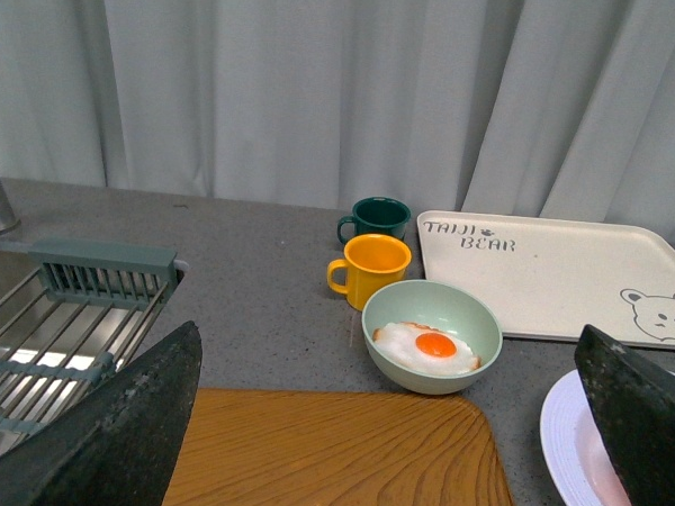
the spot at pixel 161,72 vs the board near 334,453 closest: the board near 334,453
the bowl near 485,352 vs the tray near 558,272 closest: the bowl
the spot at pixel 620,192 vs the spot at pixel 552,472 closest: the spot at pixel 552,472
the spot at pixel 123,123 depth: 68.1cm
